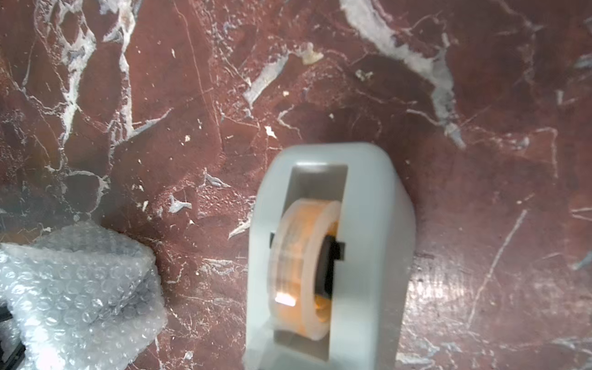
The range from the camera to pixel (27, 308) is 6.6 inches.
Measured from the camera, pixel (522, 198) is 5.7 inches away.
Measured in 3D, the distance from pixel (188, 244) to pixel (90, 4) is 7.1 inches.
